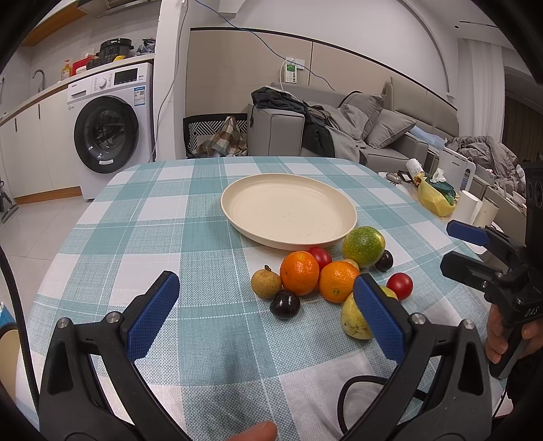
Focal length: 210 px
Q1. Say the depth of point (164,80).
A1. 0.893 m

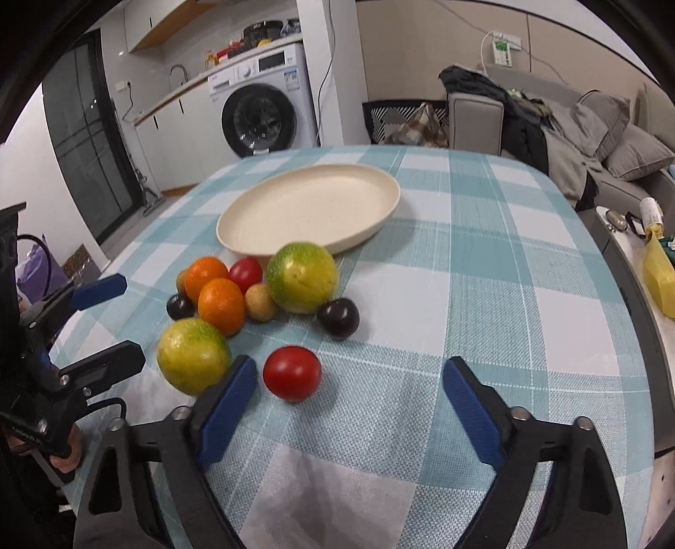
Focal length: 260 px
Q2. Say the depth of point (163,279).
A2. 0.240 m

